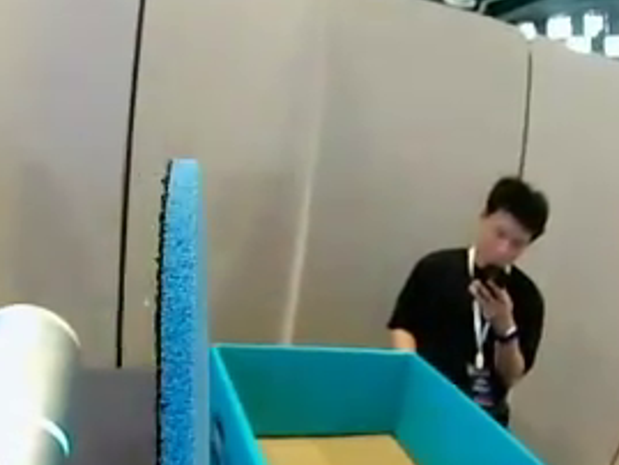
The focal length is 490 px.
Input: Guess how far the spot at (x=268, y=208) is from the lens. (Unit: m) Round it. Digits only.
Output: 1.71
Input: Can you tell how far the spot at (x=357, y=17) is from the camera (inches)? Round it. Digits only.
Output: 67
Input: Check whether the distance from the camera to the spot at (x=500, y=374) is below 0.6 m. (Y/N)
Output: N.
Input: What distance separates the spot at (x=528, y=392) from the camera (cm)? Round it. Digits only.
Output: 182
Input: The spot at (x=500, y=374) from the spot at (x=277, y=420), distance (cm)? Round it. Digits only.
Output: 98
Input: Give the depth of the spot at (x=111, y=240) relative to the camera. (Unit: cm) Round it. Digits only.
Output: 147
